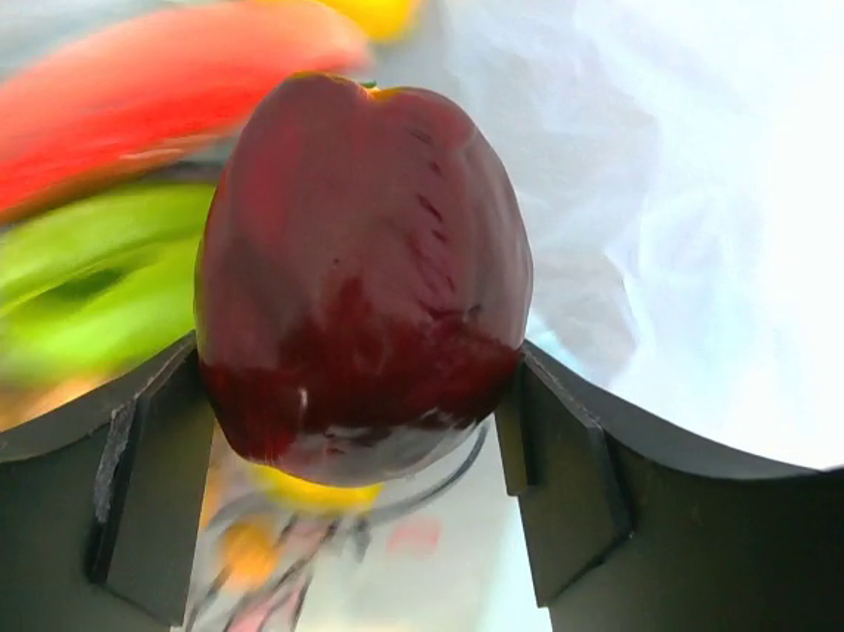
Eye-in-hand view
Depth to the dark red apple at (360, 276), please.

9.9 centimeters

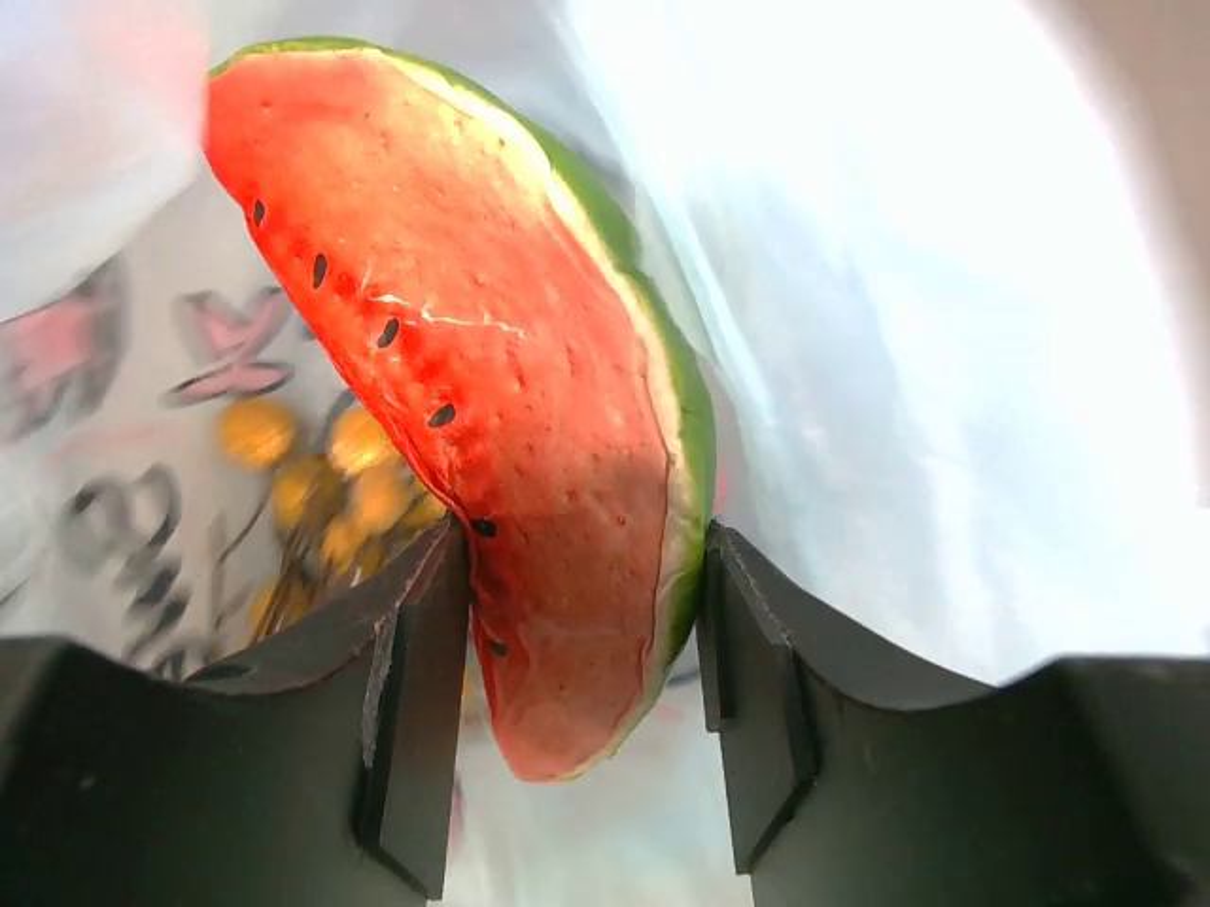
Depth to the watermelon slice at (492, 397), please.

11.9 centimeters

